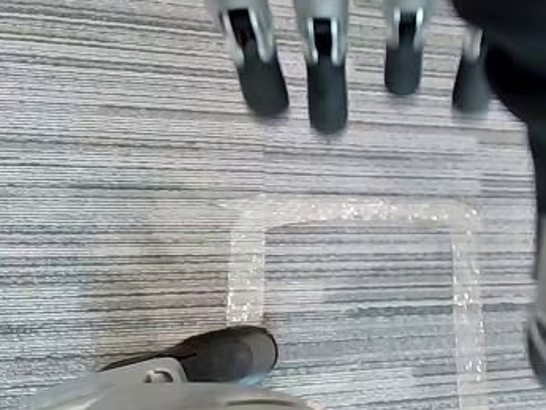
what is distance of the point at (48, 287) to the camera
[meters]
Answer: 0.577 meters
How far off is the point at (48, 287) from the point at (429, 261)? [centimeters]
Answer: 43.1 centimeters
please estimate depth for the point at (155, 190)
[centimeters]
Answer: 59.0 centimeters
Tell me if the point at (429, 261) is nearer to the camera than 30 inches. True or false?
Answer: True
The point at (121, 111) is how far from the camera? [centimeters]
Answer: 59.9 centimeters
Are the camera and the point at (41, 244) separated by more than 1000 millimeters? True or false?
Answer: False
